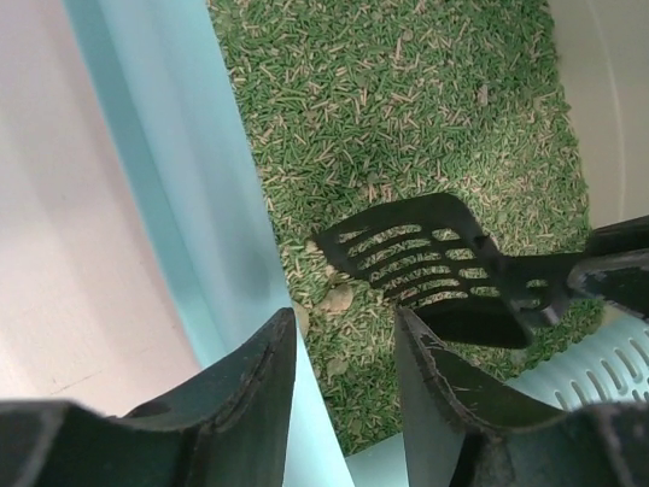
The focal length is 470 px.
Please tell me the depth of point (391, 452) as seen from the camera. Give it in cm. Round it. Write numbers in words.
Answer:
twenty-three centimetres
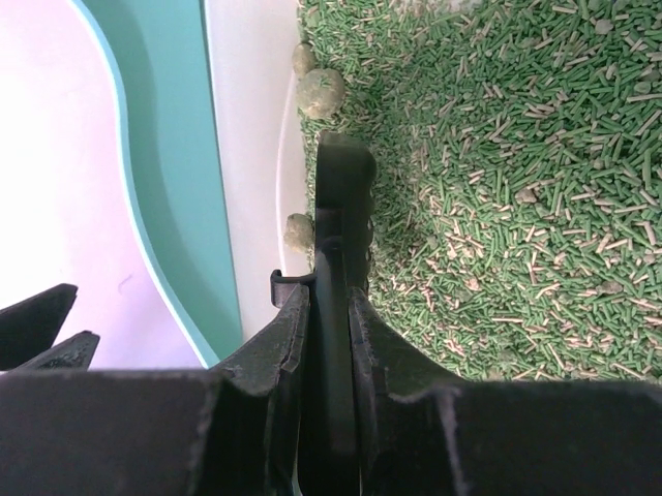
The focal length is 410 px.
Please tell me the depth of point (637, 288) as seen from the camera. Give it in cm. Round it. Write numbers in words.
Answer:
sixteen centimetres
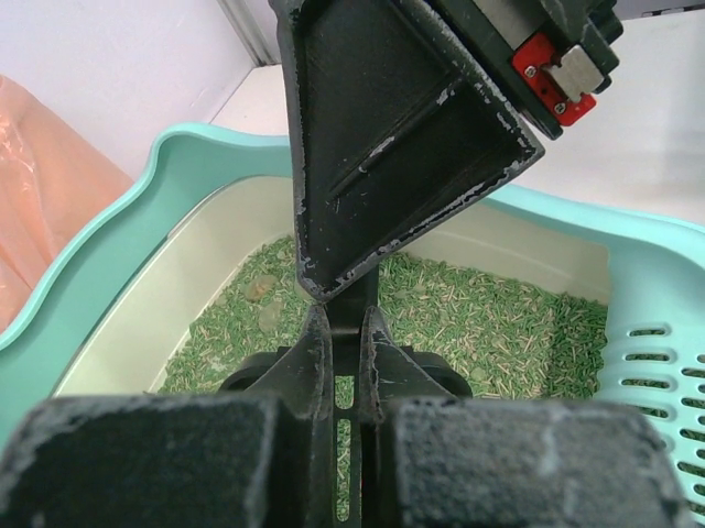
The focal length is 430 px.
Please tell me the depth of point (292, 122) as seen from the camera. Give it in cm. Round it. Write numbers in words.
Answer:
eleven centimetres
